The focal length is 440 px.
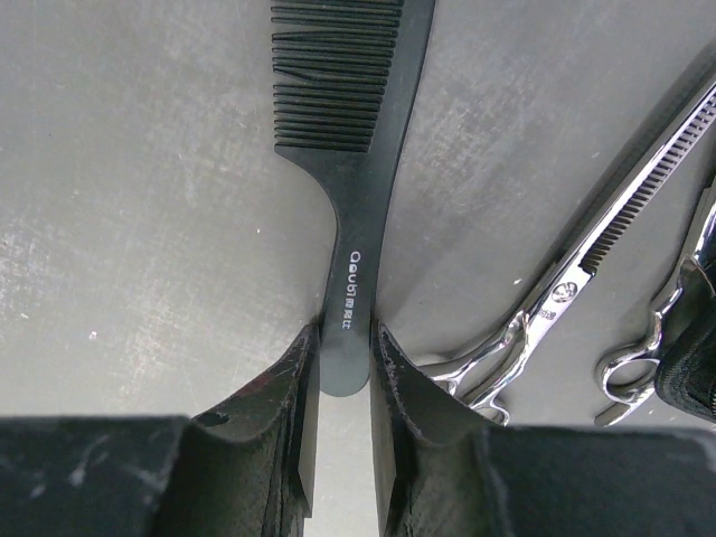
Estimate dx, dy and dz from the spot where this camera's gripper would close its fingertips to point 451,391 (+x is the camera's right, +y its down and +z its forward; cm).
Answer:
(3.8, 2.4, 1.2)

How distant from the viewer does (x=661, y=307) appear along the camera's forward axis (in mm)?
143

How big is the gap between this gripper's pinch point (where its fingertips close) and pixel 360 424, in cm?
5.2

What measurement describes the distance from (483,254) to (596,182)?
3.7 cm

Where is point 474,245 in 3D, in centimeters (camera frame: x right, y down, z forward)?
(3.5, -0.8, 13.3)

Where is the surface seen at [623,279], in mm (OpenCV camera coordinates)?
(86, 2, 141)

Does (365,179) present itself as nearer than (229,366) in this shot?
Yes

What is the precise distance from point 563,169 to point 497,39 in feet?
0.13

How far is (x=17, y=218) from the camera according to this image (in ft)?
0.41

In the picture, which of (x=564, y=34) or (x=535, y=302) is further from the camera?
(x=535, y=302)

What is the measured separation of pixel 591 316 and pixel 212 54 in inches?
5.53

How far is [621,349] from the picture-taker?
0.16 meters

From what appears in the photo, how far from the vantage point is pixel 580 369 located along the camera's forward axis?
0.539 feet

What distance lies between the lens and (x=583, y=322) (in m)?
0.15

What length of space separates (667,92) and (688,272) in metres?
0.06

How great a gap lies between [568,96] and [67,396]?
0.20 m

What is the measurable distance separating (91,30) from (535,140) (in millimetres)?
111

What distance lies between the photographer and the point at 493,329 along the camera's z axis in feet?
0.50

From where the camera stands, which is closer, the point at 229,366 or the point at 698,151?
the point at 698,151

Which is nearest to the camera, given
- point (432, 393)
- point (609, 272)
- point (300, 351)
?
point (432, 393)

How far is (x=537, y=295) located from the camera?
0.14 m

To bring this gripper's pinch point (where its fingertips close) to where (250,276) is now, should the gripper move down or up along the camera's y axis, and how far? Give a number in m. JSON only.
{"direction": "up", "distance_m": 0.019}

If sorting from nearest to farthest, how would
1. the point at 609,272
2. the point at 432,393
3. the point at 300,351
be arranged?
the point at 432,393, the point at 300,351, the point at 609,272

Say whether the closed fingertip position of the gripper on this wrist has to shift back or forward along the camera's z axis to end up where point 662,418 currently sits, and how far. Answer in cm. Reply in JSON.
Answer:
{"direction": "forward", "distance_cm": 3.5}

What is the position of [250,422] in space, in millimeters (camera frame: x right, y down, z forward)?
(-17, 24, 71)

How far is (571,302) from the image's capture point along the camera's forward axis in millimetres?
138

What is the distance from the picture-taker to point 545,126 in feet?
0.37
